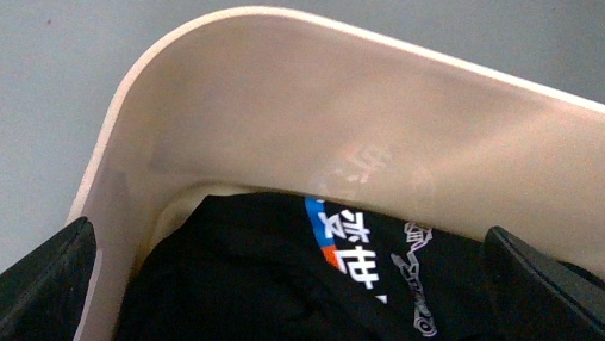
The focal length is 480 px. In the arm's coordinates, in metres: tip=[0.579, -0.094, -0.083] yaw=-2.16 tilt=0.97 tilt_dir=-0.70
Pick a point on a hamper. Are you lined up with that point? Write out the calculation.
Hamper: at (338, 106)
Where the gripper would land if it went straight down: (198, 322)
Error right in the picture ≈ 0.043 m
Error up in the picture ≈ 0.077 m
Picture right, in the arm's axes = (cos(yaw), sin(yaw)) = (cos(-2.16), sin(-2.16)) = (-0.556, -0.831)
Picture up, in the arm's axes = (-sin(yaw), cos(yaw)) = (0.831, -0.556)
Move = error right · picture right + error up · picture up = 0.043 · (-0.556, -0.831) + 0.077 · (0.831, -0.556) = (0.040, -0.079) m
Goal = tip + move = (0.579, -0.094) + (0.040, -0.079) = (0.619, -0.173) m
Distance to move = √(0.040² + (-0.079)²) = 0.089 m
Lined up (within 0.02 m)? 0.089 ≥ 0.02, so no
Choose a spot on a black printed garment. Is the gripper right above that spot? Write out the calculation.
Black printed garment: at (242, 333)
Where the gripper would land if it went straight down: (198, 322)
Error right in the picture ≈ 0.026 m
Error up in the picture ≈ -0.004 m
Picture right, in the arm's axes = (cos(yaw), sin(yaw)) = (cos(-2.16), sin(-2.16)) = (-0.556, -0.831)
Picture up, in the arm's axes = (-sin(yaw), cos(yaw)) = (0.831, -0.556)
Move = error right · picture right + error up · picture up = 0.026 · (-0.556, -0.831) + (-0.004) · (0.831, -0.556) = (-0.018, -0.019) m
Goal = tip + move = (0.579, -0.094) + (-0.018, -0.019) = (0.561, -0.113) m
Distance to move = √((-0.018)² + (-0.019)²) = 0.026 m
Lined up (within 0.02 m)? 0.026 ≥ 0.02, so no
